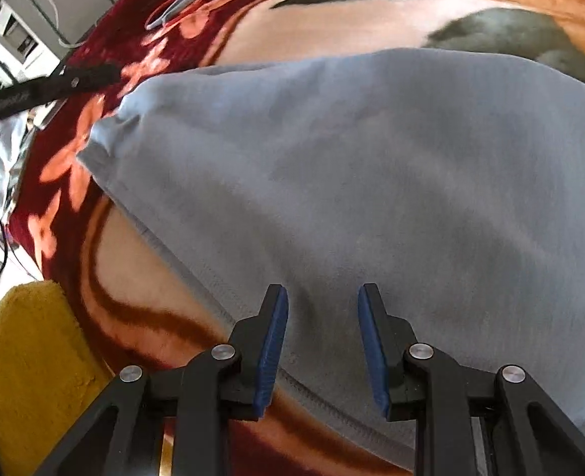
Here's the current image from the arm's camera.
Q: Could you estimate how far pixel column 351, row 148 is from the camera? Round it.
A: 16 cm
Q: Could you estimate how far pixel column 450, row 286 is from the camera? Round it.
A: 12 cm
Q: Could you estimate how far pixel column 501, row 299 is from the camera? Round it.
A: 11 cm
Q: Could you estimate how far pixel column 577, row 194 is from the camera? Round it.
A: 10 cm
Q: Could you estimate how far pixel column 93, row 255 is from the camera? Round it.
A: 22 cm
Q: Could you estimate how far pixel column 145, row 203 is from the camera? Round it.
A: 20 cm
